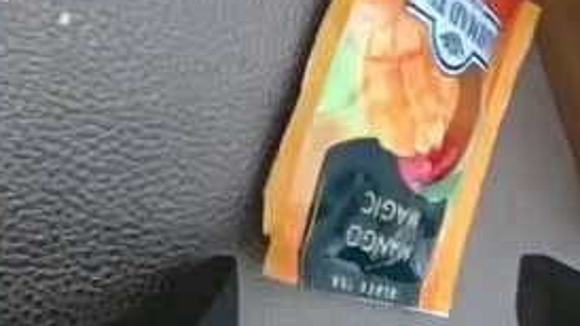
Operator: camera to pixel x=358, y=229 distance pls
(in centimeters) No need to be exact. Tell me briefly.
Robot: The estimated depth of pixel x=358, y=229 from the camera is 12 cm.
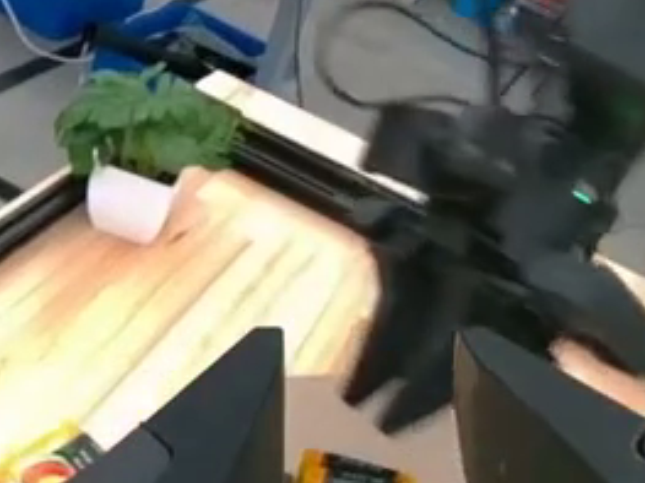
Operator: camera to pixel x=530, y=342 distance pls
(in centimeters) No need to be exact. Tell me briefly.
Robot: The estimated depth of pixel x=530, y=342 from the camera is 33 cm.
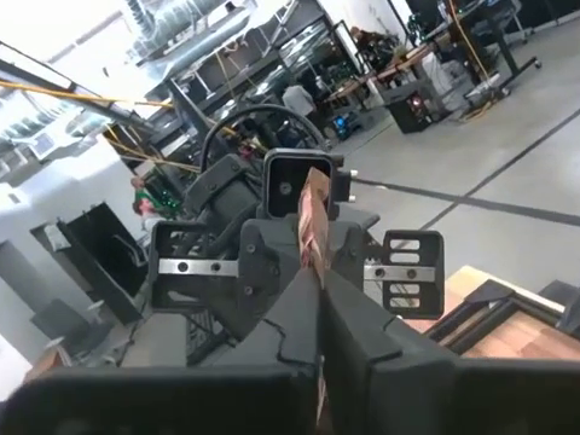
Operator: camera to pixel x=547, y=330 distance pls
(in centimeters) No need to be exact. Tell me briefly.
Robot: The estimated depth of pixel x=547, y=330 from the camera is 58 cm.
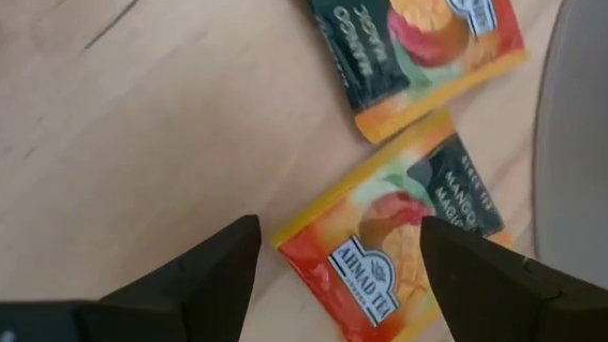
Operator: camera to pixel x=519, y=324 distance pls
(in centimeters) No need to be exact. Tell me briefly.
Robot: The estimated depth of pixel x=519, y=324 from the camera is 6 cm.
